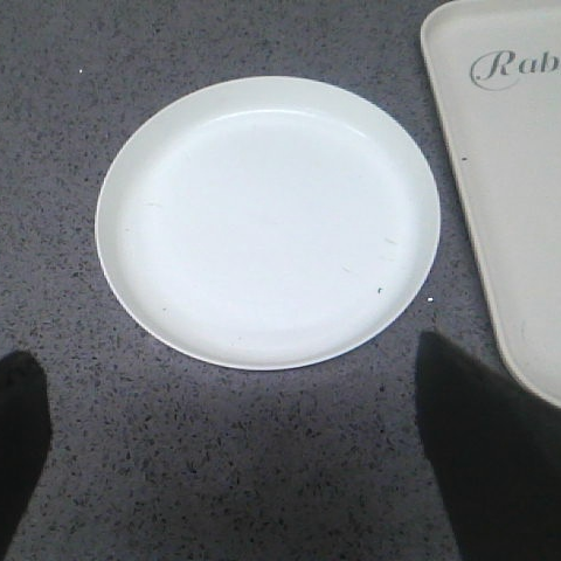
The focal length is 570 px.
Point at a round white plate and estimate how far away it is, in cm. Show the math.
Pixel: (268, 219)
Edge pixels: (96, 223), (438, 223)
Span in pixels = 438 − 96 = 342 px
Real span ≈ 18.3 cm
Depth = focal length × real span / span in pixels = 570 × 18.3 / 342 = 30.5 cm
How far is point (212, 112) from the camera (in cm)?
36.0
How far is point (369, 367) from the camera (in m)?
0.283
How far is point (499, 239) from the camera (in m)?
0.308
